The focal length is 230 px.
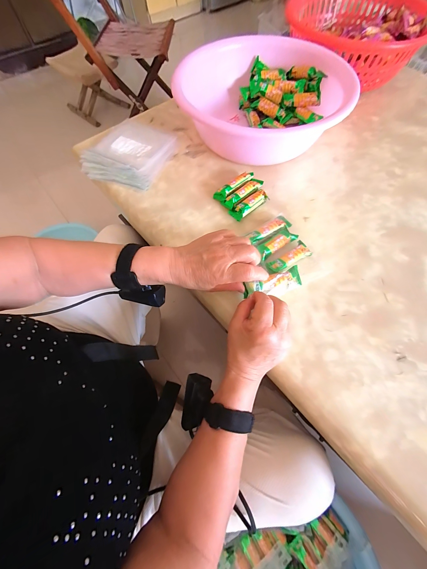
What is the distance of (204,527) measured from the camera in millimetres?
231

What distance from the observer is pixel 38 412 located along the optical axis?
0.622 ft

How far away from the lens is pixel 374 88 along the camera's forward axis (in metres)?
0.57

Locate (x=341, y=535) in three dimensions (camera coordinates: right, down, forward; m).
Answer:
(0.267, 0.523, 0.470)

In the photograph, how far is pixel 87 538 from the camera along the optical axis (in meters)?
0.16

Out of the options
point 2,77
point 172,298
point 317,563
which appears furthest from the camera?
point 2,77

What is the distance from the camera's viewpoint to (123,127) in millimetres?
523

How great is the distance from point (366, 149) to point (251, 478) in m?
0.66

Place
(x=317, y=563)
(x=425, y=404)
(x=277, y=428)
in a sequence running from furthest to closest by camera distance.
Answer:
(x=317, y=563)
(x=277, y=428)
(x=425, y=404)

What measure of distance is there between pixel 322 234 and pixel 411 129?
15.66 inches

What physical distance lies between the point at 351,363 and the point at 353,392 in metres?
0.04

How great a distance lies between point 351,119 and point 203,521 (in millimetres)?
790

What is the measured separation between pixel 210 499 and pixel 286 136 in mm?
516

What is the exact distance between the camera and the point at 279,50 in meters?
0.49

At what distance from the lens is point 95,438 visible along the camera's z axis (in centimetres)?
21.0

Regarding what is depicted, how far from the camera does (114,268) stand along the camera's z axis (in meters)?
0.30

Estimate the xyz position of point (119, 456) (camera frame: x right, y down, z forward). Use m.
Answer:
(-0.092, 0.167, 0.219)

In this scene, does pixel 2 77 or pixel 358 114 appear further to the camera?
pixel 2 77

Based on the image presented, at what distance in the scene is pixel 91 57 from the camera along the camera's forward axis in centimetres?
88.0

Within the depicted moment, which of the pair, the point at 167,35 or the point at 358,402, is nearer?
the point at 358,402

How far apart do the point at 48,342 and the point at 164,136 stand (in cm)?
48.1

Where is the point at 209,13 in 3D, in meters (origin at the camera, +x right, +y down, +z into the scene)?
(-0.033, -2.177, 1.814)

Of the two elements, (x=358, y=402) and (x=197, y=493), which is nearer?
(x=197, y=493)
